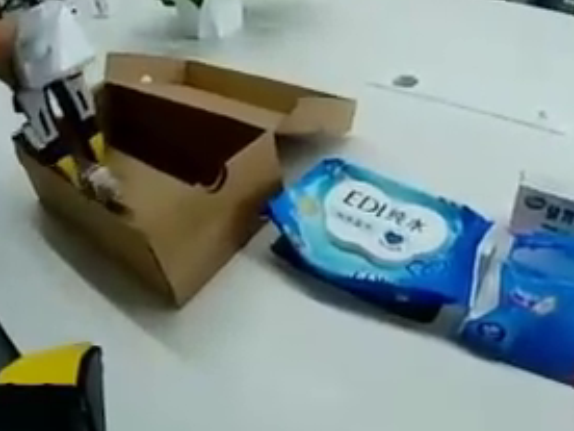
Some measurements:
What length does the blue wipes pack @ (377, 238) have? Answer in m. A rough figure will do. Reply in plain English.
In real life, the blue wipes pack @ (377, 238) is about 0.17 m long.
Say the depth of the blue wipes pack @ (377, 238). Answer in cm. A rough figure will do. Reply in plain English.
The camera is separated from the blue wipes pack @ (377, 238) by 35 cm.
